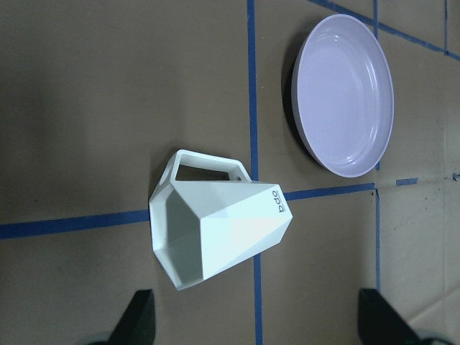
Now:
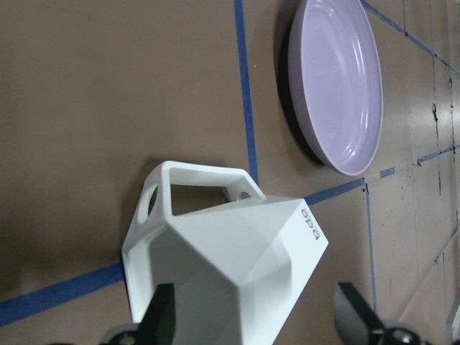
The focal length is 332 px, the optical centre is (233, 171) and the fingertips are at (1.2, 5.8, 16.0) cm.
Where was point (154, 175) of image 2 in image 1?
[173, 158]
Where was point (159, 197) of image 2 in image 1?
[171, 170]
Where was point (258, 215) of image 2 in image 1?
[233, 188]
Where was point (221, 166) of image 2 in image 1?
[224, 157]
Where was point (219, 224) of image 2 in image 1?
[203, 189]
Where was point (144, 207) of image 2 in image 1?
[164, 176]
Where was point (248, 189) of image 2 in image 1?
[240, 174]
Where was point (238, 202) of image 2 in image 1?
[229, 181]
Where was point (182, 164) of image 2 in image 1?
[192, 152]
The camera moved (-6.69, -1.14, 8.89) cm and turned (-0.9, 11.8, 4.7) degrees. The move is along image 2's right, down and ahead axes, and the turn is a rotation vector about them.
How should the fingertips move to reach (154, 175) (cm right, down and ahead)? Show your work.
Match in image 1: (173, 158)
Lens distortion: small
Without the rotation = (173, 158) rotated by (0.9, -11.8, -4.7) degrees = (97, 160)
Parallax in x = 97 - 154 = -57 px
Pixels from centre = 97 - 233 = -136 px
Depth = (focal length * move right - pixels from centre * move ahead) / parallax = (332 * (-6.69) - (-136) * 8.89) / (-57) = (-2221.08 - (-1209.04)) / (-57) = -1012.04 / (-57) = 17.8 cm
Right of the camera = (x - centre x) * depth / focal length = (154 - 233) * 17.8 / 332 = -4.2 cm
Down from the camera = (y - centre y) * depth / focal length = (175 - 171) * 17.8 / 332 = 0.2 cm
From the fingertips = (right, down, depth) - fingertips = (-4.2, 0.2, 17.8) - (1.2, 5.8, 16.0) = (-5.4, -5.6, 1.8) cm
Between the fingers? no
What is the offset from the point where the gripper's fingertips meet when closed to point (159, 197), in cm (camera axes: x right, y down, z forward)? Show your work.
Match in image 1: (171, 170)
Lens distortion: small
Without the rotation = (171, 170) rotated by (0.9, -11.8, -4.7) degrees = (96, 173)
Parallax in x = 96 - 159 = -63 px
Pixels from centre = 96 - 233 = -137 px
Depth = (focal length * move right - pixels from centre * move ahead) / parallax = (332 * (-6.69) - (-137) * 8.89) / (-63) = (-2221.08 - (-1217.93)) / (-63) = -1003.15 / (-63) = 15.9 cm
Right of the camera = (x - centre x) * depth / focal length = (159 - 233) * 15.9 / 332 = -3.5 cm
Down from the camera = (y - centre y) * depth / focal length = (197 - 171) * 15.9 / 332 = 1.2 cm
From the fingertips = (right, down, depth) - fingertips = (-3.5, 1.2, 15.9) - (1.2, 5.8, 16.0) = (-4.7, -4.6, -0.1) cm
Between the fingers? no
